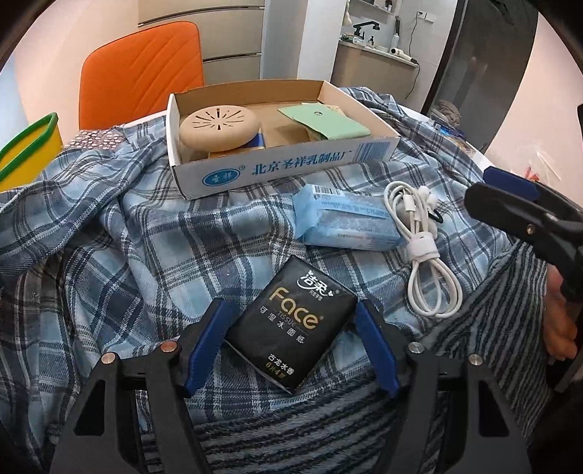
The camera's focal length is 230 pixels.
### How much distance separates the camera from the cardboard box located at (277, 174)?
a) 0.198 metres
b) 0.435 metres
a

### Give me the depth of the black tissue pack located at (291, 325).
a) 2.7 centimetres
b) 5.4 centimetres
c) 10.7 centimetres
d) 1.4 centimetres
c

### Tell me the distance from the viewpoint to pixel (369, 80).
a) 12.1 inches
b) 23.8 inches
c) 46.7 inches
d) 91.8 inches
c

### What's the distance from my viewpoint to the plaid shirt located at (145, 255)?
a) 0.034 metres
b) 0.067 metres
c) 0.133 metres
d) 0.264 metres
c

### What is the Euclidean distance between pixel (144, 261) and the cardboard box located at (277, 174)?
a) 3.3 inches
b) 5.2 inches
b

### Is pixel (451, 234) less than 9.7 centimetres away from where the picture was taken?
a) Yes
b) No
b

